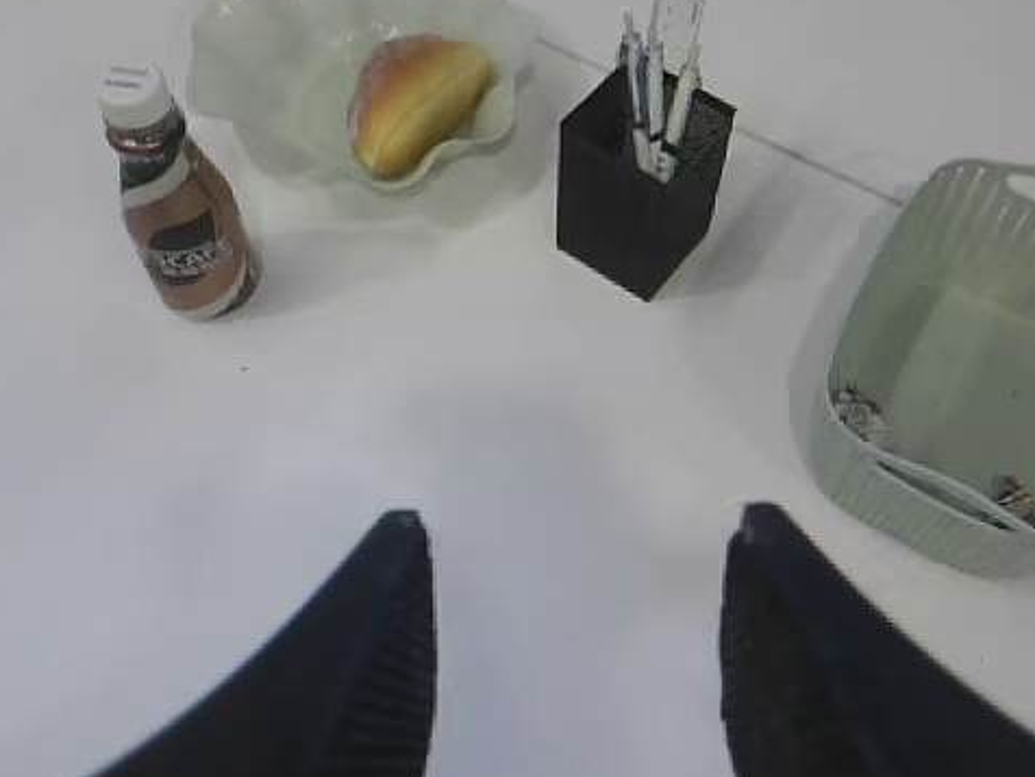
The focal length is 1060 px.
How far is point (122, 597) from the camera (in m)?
0.539
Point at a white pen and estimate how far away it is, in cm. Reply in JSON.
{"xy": [690, 66], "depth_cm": 58.9}
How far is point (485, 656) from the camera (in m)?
0.528
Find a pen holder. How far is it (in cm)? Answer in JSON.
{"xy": [631, 225], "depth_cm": 60.5}
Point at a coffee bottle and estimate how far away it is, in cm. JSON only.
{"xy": [181, 214], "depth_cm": 55.4}
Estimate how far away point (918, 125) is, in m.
0.742
